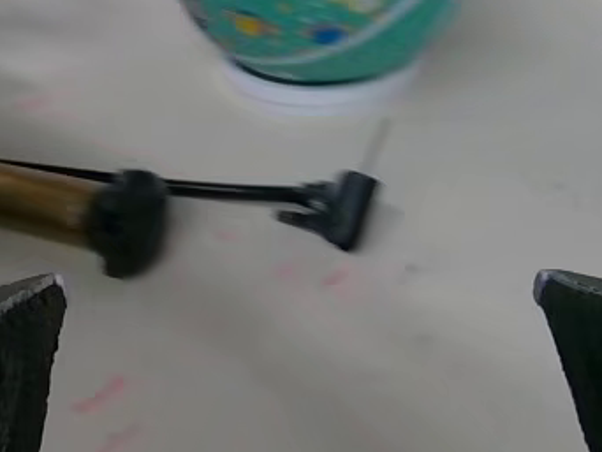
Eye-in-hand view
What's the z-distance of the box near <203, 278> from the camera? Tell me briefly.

I can't spot any box.

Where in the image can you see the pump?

<6, 190>

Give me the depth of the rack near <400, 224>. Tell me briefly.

This photo doesn't show any rack.

